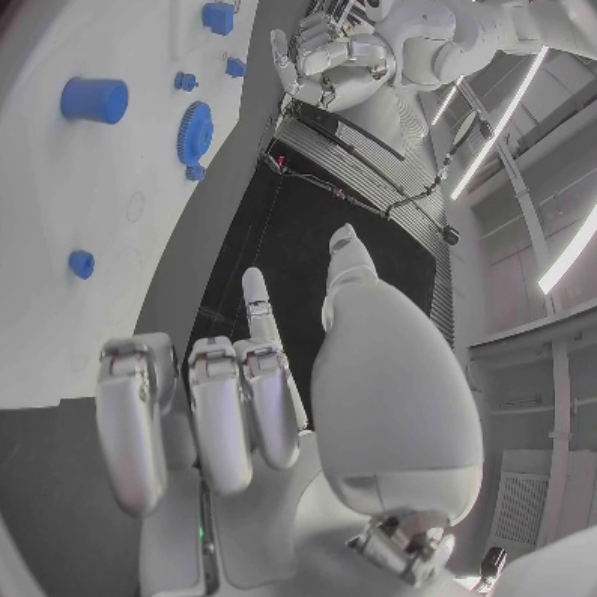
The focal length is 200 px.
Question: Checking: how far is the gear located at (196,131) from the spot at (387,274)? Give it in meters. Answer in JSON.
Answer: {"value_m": 1.138}

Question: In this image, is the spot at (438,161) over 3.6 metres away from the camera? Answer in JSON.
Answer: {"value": false}

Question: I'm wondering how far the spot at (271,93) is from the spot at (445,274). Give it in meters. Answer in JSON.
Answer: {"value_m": 1.796}

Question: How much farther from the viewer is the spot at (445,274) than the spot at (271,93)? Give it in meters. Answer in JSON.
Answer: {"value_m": 1.088}

